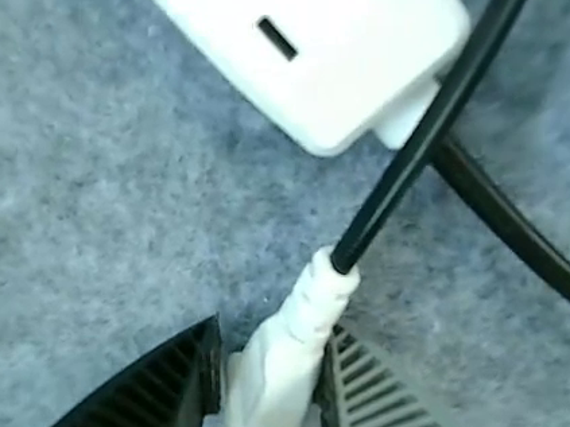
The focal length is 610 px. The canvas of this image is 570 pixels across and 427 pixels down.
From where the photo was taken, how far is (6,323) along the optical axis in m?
0.127

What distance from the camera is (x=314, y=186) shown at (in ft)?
0.387

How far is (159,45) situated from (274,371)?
2.41 inches

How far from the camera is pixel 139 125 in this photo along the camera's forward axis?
11.3 centimetres

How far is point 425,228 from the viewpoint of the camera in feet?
0.392

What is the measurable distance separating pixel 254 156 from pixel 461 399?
7.1cm

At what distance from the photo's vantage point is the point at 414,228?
12.0 cm

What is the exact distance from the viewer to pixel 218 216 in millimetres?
119

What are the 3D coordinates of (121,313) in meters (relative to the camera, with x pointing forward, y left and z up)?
(0.127, 0.035, -0.021)

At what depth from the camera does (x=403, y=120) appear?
106 mm

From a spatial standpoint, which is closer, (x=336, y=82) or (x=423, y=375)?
(x=336, y=82)

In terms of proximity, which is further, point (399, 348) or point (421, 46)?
point (399, 348)

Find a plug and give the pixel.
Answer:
(274, 400)

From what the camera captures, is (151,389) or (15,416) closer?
(151,389)

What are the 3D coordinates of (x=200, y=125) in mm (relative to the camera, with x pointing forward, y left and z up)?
(113, 16, 16)

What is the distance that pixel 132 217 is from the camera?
11.9cm

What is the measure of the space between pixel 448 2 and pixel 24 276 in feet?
0.310
